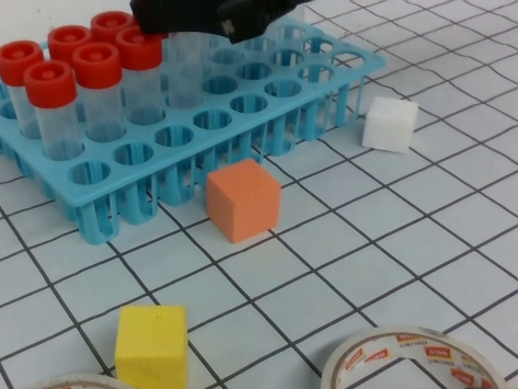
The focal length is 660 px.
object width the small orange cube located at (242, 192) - 5.0 cm
